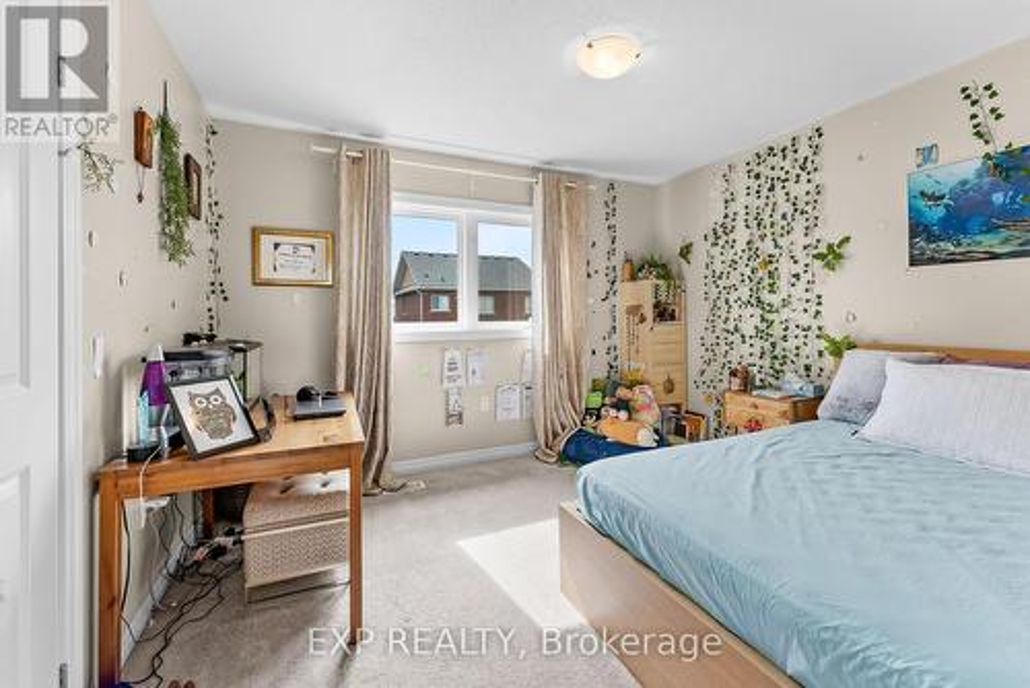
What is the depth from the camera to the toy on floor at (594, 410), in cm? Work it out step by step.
Edge pixels: (595, 390), (590, 429)
True size across the line of sight ≈ 35.3 cm
Size in the image = √((595 − 590)² + (429 − 390)²) = 39 px
Focal length ≈ 450 px
Distance from the camera = focal length × true size ÷ size in the image = 450 × 35.3 ÷ 39 = 407.3 cm
